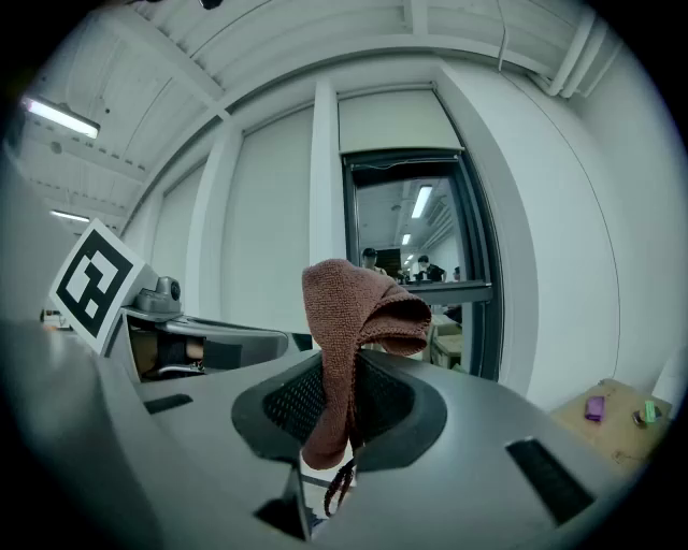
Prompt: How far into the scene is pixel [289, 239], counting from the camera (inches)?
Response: 34.3 inches

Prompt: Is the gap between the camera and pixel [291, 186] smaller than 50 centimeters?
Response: No

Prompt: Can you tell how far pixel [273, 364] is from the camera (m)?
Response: 0.078 meters

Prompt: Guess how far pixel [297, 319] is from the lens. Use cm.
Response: 81.6 centimeters

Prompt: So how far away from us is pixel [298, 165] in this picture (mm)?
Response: 917 millimeters

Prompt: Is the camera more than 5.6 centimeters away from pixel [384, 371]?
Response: Yes

